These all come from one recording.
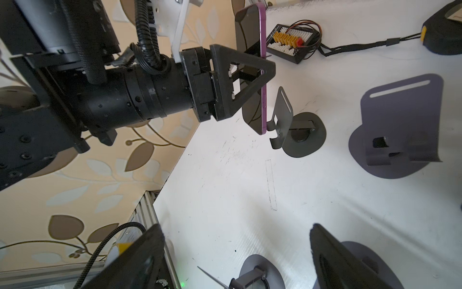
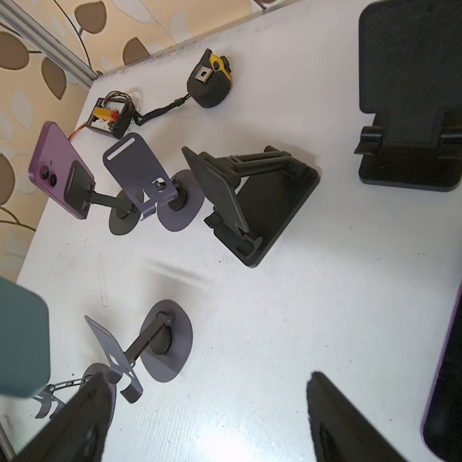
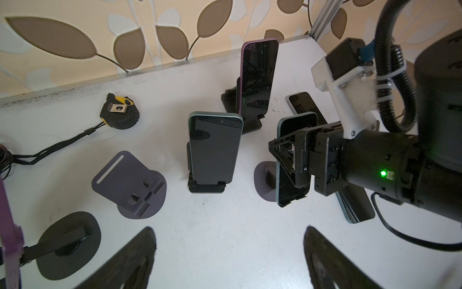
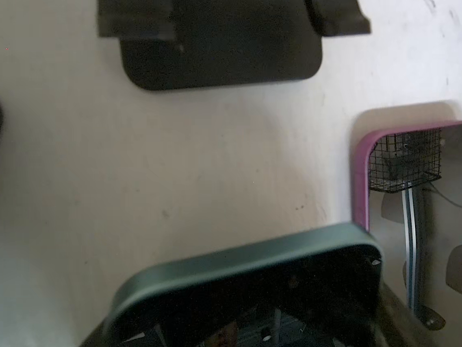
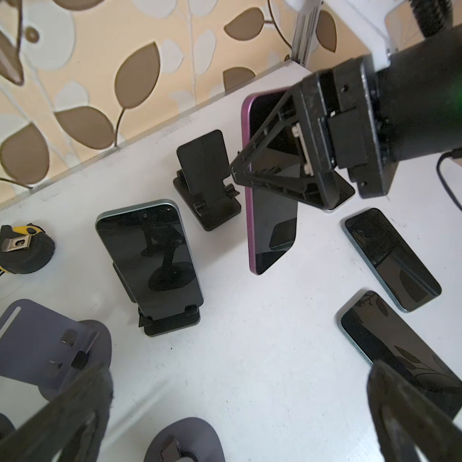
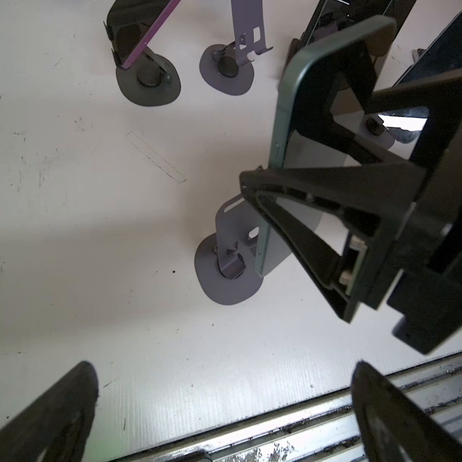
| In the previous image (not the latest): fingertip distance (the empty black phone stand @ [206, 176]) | 11.9 in. |
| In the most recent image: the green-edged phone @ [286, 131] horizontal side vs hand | Right. |
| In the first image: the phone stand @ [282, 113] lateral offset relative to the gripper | Right 2.8 in. |
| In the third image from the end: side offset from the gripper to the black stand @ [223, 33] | Left 0.5 in. |
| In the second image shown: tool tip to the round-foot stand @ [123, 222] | 14.9 in. |
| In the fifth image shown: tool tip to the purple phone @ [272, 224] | 5.9 in. |
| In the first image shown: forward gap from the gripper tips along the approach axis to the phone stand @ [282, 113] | 6.8 in. |
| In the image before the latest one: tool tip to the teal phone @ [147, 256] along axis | 6.0 in. |
